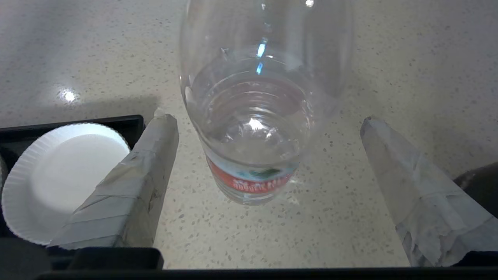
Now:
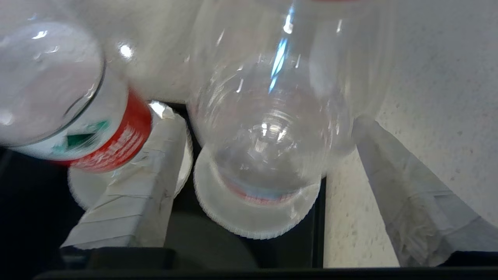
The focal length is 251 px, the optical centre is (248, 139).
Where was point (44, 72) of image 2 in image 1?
out of view
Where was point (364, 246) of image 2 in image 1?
[191, 225]
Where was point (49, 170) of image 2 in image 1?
out of view
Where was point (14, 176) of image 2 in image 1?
out of view
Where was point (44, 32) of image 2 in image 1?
out of view
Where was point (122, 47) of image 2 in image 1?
out of view
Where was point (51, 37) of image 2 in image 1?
out of view
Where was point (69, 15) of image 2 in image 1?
out of view
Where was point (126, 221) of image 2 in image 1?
on the gripper
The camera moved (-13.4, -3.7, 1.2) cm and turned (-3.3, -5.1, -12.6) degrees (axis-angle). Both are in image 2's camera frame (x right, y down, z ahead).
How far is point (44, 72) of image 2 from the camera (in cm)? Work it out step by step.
In image 1: out of view, so can't triangulate
Estimated depth ≈ 10.1 cm
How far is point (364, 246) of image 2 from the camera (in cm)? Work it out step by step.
In image 1: (191, 225)
Lens distortion: small
Without the rotation = (191, 225) rotated by (3.3, 5.1, 12.6) degrees = (200, 196)
Shift in x = 200 - 364 = -164 px
Pixels from centre = 200 - 248 = -48 px
Depth = (focal length * move right - pixels from centre * move ahead) / shift = (251 * (-13.4) - (-48) * 1.2) / (-164) = (-3363.4 - (-57.6)) / (-164) = -3305.8 / (-164) = 20.2 cm
